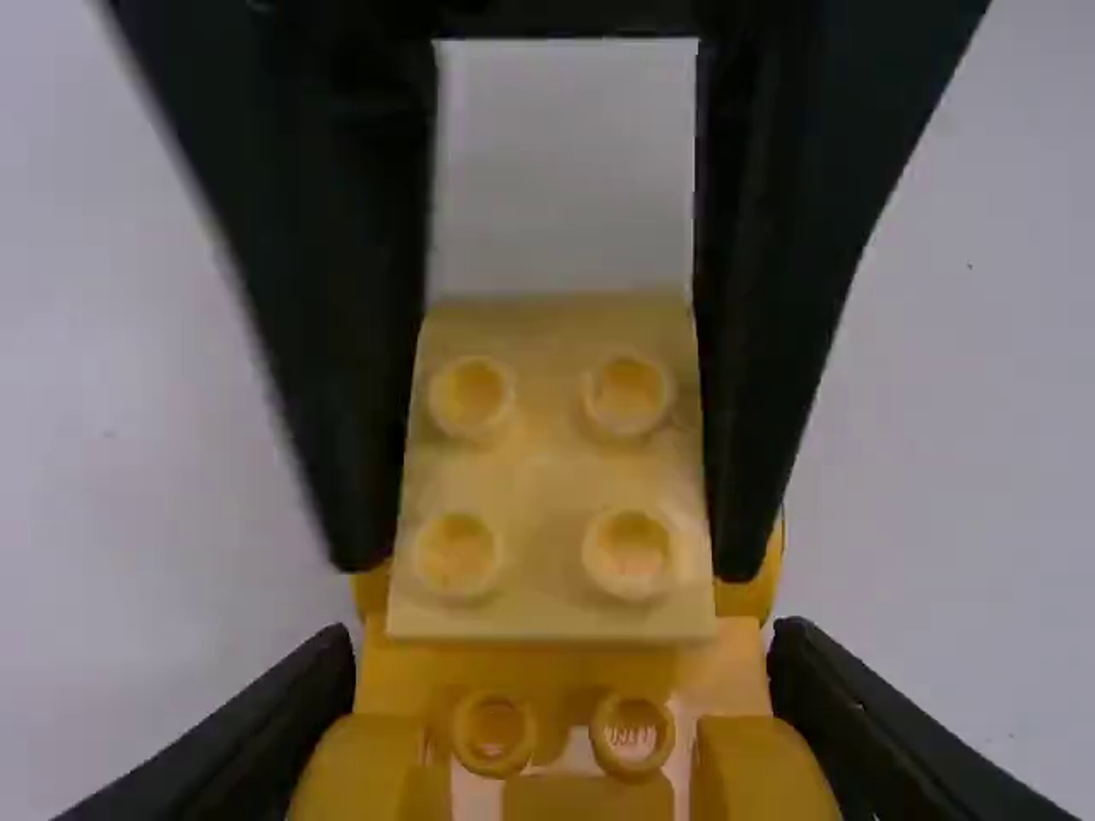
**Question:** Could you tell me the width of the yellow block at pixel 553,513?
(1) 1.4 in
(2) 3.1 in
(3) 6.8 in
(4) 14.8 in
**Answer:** (1) 1.4 in

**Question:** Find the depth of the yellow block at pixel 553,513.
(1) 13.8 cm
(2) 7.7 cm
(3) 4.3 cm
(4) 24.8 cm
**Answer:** (2) 7.7 cm

